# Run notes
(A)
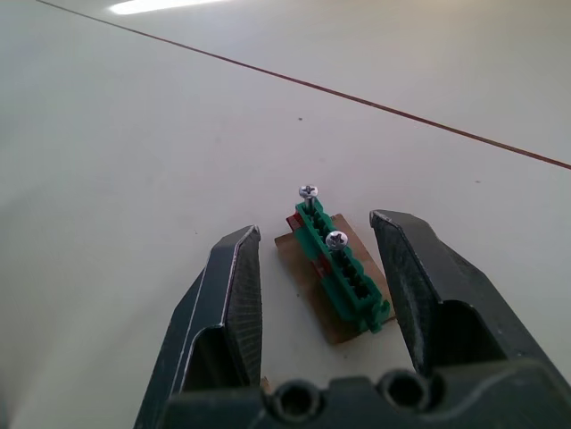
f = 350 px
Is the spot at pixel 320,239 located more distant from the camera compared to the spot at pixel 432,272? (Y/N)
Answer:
Y
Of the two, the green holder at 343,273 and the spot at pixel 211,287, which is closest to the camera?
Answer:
the spot at pixel 211,287
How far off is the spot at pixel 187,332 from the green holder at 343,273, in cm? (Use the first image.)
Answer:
about 5.7 centimeters
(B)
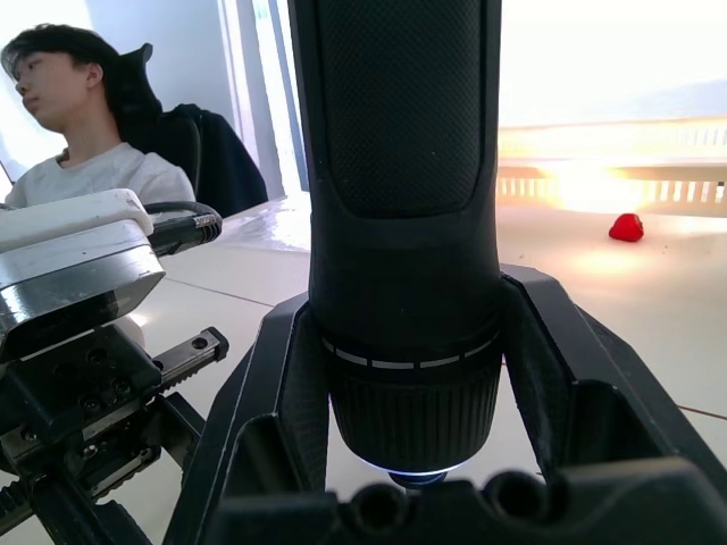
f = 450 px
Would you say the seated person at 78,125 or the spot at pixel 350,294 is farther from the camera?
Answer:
the seated person at 78,125
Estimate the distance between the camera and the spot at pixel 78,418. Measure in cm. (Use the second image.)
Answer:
about 12.5 centimeters
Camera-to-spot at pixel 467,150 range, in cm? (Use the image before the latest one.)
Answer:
about 15.8 centimeters
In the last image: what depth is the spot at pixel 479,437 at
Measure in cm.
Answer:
about 9.6 centimeters
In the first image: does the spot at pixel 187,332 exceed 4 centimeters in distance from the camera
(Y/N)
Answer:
Y
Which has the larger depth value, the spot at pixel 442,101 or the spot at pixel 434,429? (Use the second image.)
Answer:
the spot at pixel 434,429
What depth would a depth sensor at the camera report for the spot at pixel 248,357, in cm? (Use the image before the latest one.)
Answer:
about 7.0 centimeters
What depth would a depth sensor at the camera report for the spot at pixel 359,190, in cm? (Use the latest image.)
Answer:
about 7.0 centimeters
